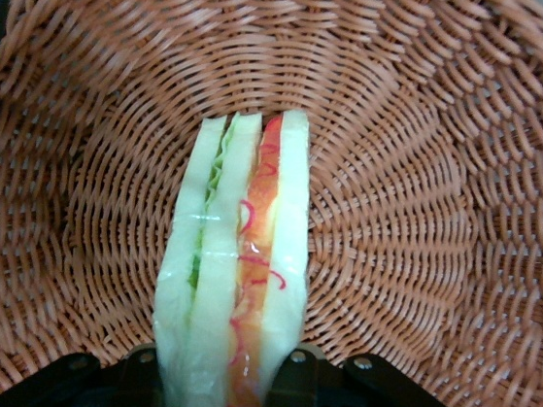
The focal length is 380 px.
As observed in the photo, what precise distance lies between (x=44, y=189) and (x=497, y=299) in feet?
0.767

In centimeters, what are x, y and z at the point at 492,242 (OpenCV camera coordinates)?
(11.4, 2.0, 19.7)

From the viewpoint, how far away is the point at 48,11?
145 millimetres

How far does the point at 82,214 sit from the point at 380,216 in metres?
0.155

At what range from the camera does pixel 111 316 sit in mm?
196

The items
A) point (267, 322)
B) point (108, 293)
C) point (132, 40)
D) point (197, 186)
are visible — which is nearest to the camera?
point (267, 322)

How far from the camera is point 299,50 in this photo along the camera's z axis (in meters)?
0.190

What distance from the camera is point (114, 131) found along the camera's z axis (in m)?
0.190

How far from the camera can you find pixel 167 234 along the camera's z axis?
0.193 meters

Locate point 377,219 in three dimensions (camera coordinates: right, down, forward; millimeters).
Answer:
(55, 8, 198)

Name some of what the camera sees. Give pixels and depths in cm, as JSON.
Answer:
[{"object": "sandwich", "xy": [235, 277], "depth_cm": 12.7}]

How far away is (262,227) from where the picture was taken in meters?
0.137

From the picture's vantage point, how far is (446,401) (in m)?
0.104

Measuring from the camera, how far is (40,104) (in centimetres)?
16.7

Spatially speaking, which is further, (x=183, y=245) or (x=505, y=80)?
(x=505, y=80)

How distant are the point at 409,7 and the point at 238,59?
8.2cm

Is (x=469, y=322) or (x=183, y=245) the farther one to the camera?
(x=469, y=322)

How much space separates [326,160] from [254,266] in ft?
0.282
